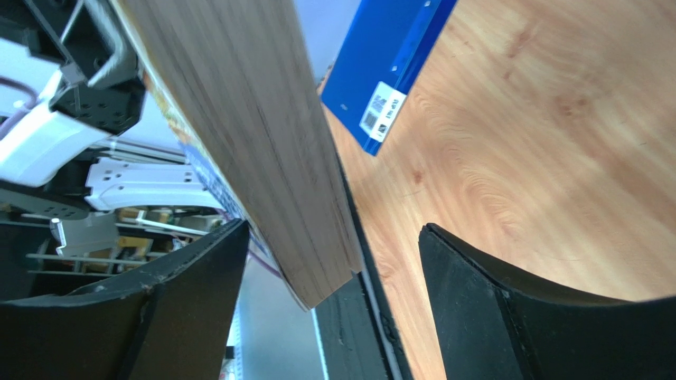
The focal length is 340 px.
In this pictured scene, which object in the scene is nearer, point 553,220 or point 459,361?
point 459,361

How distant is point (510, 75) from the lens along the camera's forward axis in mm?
323

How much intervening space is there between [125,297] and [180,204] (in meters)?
0.449

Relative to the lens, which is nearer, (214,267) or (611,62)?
(214,267)

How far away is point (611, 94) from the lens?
250 mm

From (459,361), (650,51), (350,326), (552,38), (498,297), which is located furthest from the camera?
(350,326)

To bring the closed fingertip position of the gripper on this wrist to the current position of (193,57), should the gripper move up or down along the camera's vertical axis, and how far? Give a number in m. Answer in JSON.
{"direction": "up", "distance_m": 0.052}

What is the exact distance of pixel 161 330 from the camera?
3.09 inches

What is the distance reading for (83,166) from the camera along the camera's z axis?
454 mm

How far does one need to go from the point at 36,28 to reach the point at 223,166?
9.00 inches

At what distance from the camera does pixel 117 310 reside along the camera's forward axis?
0.208 feet

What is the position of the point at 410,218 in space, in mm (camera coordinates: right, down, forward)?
(92, 35, 404)

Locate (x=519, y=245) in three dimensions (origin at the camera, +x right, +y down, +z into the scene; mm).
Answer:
(159, 48, 288)

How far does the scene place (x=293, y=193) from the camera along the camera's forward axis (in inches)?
5.13

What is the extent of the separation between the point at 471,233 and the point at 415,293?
97 mm

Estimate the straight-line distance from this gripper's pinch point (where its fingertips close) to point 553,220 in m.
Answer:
0.213

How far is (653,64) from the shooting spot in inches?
9.15

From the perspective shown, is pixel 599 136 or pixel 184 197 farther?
pixel 184 197

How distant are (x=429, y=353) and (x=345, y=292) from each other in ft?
0.534

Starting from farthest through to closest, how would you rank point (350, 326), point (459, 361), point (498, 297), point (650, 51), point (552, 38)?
point (350, 326) → point (552, 38) → point (650, 51) → point (459, 361) → point (498, 297)

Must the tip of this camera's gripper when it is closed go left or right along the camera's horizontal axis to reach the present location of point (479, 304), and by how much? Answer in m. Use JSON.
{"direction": "right", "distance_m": 0.037}

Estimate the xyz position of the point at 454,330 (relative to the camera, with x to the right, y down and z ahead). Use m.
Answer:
(0.037, 0.043, 0.103)

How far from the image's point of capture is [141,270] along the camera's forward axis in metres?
0.091

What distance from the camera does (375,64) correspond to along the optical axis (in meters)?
0.508

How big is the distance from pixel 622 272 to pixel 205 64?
280 mm

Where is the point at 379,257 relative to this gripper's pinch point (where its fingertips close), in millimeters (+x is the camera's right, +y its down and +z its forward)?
(60, 71, 289)

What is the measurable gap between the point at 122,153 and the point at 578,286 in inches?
32.44
